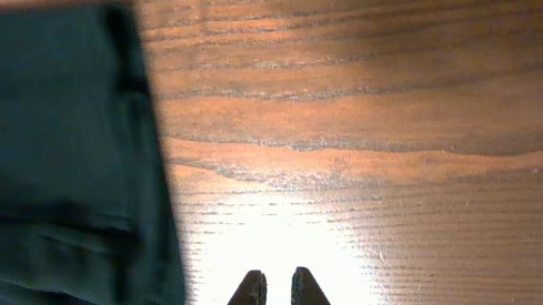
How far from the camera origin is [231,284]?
0.210 meters

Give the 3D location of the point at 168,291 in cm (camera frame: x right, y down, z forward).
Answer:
(-6.3, 8.5, 21.9)

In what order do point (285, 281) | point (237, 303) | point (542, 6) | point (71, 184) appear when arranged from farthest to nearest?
point (71, 184) → point (285, 281) → point (542, 6) → point (237, 303)

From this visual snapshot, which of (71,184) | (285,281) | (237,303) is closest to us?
(237,303)

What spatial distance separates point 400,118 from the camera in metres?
0.178

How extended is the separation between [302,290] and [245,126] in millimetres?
127

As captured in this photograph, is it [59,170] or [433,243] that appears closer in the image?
[433,243]

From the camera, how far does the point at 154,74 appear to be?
0.202 meters

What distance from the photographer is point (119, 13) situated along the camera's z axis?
7.92 inches

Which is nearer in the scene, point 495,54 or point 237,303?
point 237,303

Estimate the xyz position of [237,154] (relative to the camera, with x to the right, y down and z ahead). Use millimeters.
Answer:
(-19, 1, 198)

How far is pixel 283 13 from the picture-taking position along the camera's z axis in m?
0.183

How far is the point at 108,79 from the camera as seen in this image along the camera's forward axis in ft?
0.681

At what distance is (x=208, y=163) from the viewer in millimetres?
202

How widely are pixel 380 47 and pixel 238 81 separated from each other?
0.242 feet

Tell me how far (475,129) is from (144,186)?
7.10 inches

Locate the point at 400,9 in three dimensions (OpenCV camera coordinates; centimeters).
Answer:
(6.1, -6.8, 17.2)

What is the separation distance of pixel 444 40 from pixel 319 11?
0.061 metres

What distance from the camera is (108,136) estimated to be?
0.212 metres

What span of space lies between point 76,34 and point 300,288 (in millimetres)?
200

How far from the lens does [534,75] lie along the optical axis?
164 millimetres

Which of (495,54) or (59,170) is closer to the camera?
(495,54)

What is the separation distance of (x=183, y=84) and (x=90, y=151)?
0.072 meters
